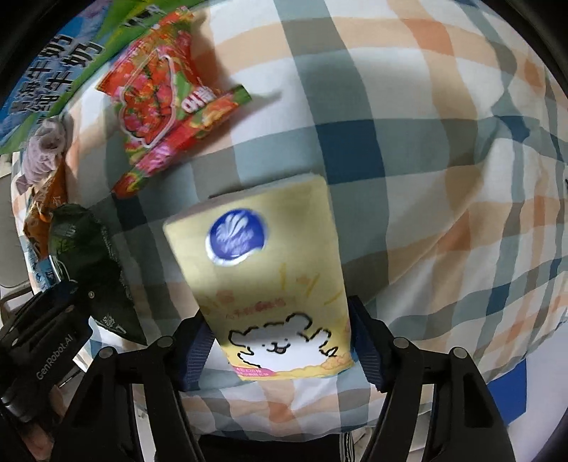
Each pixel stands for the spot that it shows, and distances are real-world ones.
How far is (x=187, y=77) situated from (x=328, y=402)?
21.0cm

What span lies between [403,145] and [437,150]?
18 mm

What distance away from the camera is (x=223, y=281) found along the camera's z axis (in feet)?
0.261

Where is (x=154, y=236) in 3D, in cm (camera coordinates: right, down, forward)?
(-6.9, -0.2, 10.4)

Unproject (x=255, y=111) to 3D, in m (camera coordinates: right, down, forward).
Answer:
(-0.012, -0.055, 0.081)

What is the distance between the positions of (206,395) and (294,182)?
0.170 m

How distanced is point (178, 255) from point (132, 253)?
59 millimetres

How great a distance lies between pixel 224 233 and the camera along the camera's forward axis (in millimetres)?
74

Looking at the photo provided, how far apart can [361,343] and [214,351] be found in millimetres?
92

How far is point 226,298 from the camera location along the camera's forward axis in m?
0.082

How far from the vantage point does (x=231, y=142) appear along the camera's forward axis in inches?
3.41

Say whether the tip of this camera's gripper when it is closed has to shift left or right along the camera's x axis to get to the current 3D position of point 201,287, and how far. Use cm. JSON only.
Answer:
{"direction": "left", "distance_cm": 3.3}

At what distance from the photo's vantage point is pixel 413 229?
8.7 centimetres

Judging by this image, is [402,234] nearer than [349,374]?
Yes

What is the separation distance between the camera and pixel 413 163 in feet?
0.257

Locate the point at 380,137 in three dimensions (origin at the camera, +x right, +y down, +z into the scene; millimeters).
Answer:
(41, -43, 77)

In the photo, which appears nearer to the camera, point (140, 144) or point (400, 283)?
point (140, 144)

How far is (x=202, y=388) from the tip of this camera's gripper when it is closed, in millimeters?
102

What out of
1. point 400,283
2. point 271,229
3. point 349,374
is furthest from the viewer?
point 349,374

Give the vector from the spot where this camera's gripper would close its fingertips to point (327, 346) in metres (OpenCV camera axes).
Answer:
(0.020, 0.012, -0.039)

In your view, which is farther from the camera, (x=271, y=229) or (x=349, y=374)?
(x=349, y=374)

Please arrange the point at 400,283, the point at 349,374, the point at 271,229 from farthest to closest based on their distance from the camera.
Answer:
1. the point at 349,374
2. the point at 400,283
3. the point at 271,229

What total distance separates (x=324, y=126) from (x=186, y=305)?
11.6cm

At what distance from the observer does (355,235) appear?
0.091 meters

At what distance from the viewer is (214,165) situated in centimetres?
9.0

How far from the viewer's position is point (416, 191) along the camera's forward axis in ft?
0.269

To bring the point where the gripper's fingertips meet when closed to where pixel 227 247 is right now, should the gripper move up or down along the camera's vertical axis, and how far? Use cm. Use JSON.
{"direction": "up", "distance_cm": 3.4}
